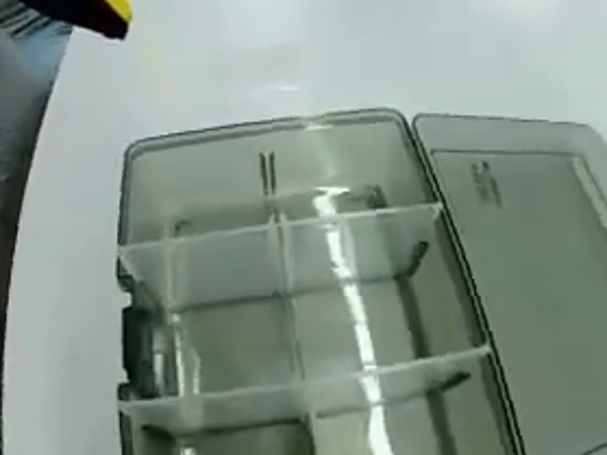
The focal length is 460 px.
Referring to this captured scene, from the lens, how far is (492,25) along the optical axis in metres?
0.32

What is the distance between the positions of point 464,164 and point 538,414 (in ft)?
0.36

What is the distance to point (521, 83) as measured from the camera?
0.912 feet

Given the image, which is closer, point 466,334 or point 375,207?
point 466,334

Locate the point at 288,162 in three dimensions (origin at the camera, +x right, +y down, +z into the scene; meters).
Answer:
(-0.007, -0.029, 0.202)

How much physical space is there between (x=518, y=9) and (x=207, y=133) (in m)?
0.31

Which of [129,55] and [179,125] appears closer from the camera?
[179,125]

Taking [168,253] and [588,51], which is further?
[588,51]

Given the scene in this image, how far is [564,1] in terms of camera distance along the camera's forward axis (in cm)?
36.0

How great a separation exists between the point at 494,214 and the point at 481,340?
6.7cm

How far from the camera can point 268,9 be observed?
31.6 centimetres

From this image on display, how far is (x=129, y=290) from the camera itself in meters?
0.15

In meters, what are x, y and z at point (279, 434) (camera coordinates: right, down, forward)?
(-0.009, 0.078, 0.161)

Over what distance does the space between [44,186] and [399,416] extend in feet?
0.71

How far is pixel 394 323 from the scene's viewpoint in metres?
0.19

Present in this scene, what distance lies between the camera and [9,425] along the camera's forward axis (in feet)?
0.52

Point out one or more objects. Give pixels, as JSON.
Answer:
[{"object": "clear grey compartment box", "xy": [229, 207]}, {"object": "thin clear divider", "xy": [323, 447]}]

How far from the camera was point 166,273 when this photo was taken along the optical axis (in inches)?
6.25
